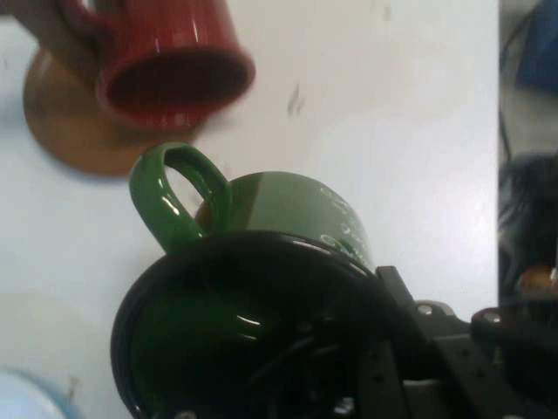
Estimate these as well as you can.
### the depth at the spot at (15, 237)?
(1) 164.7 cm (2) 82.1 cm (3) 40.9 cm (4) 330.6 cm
(3)

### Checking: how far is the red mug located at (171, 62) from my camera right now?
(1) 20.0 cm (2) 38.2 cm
(2)

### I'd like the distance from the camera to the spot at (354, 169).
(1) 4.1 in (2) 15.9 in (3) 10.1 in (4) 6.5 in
(2)

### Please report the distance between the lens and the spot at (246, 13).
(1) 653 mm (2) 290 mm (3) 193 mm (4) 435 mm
(4)

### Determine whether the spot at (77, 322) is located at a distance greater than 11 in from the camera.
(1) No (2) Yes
(2)

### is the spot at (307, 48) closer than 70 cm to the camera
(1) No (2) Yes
(2)

